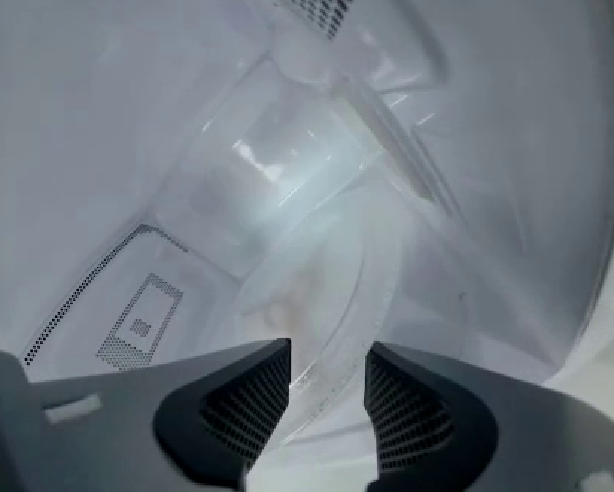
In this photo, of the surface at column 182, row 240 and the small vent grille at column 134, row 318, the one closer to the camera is the small vent grille at column 134, row 318.
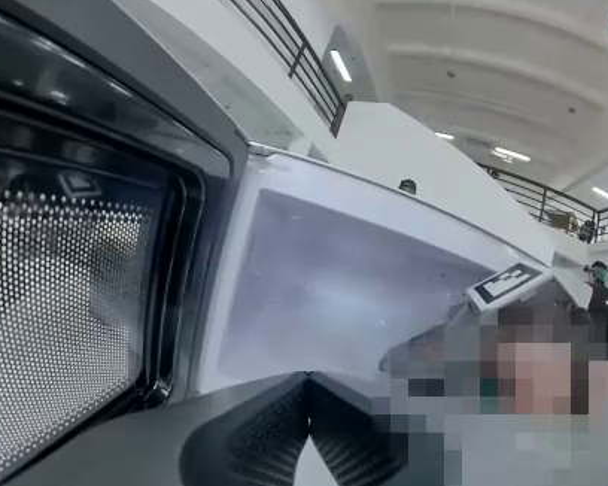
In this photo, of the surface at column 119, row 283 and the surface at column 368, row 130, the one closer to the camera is the surface at column 119, row 283.
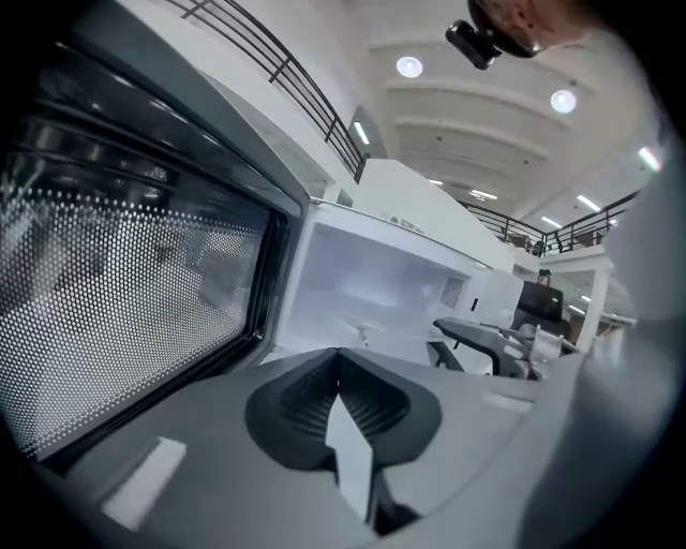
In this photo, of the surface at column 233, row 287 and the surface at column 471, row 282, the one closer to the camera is the surface at column 233, row 287.
